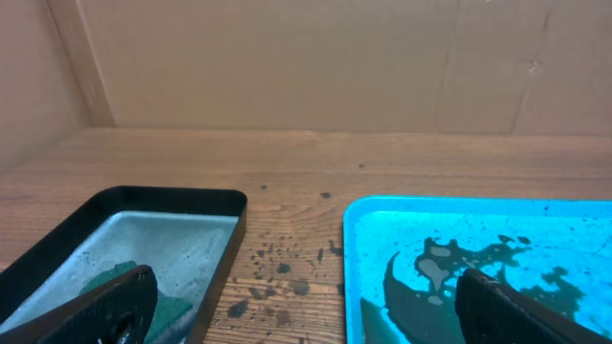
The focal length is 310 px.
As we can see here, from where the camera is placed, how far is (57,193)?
0.45 meters

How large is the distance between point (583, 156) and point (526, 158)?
95 mm

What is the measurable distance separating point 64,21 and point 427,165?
2.311ft

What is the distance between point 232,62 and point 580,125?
65.1 cm

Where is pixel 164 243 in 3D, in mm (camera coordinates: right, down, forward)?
(-157, 78, 340)

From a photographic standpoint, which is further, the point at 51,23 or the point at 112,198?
the point at 51,23

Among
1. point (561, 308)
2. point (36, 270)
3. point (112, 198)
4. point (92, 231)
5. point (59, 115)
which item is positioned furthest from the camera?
point (59, 115)

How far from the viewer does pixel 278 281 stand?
299mm

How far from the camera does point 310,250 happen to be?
0.33 metres

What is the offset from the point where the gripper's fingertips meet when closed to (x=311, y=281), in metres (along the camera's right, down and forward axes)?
(0.005, 0.071, 0.203)

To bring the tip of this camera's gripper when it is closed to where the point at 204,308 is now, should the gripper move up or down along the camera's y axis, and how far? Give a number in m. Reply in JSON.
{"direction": "down", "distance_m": 0.072}

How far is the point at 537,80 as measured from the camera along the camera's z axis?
534 mm

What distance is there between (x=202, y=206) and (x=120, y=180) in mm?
192

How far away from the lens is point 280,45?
1.811 feet

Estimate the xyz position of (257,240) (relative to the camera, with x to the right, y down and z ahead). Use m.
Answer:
(-0.056, 0.076, 0.351)

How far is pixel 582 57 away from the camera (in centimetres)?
51.0

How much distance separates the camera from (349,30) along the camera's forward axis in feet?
1.73

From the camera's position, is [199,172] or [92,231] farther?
[199,172]

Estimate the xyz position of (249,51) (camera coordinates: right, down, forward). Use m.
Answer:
(-0.106, -0.221, 0.563)

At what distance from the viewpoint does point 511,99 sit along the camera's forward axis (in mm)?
554

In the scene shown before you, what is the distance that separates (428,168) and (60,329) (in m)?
0.48

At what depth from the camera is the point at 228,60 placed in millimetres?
576

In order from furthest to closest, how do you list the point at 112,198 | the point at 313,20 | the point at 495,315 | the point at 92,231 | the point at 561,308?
the point at 313,20 → the point at 112,198 → the point at 92,231 → the point at 561,308 → the point at 495,315

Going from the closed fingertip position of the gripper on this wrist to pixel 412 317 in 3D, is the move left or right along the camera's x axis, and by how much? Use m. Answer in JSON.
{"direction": "right", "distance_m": 0.089}

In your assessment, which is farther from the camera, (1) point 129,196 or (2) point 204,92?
(2) point 204,92

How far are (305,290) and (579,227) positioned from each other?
0.32 meters

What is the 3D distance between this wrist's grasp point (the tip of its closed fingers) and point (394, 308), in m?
0.20
